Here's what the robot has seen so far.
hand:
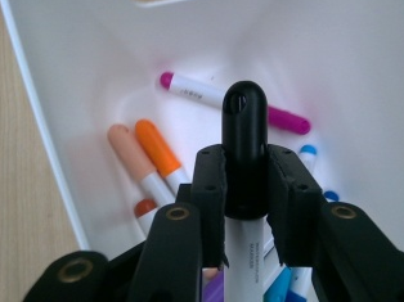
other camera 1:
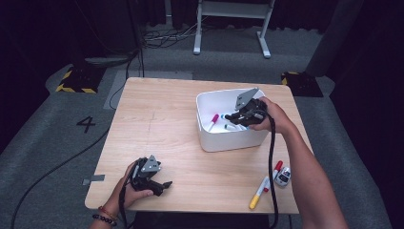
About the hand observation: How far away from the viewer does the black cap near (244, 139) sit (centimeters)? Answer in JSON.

{"result_cm": 9.8}

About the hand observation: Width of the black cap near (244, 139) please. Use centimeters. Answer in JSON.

{"result_cm": 1.5}

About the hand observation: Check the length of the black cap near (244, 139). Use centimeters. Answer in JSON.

{"result_cm": 5.0}

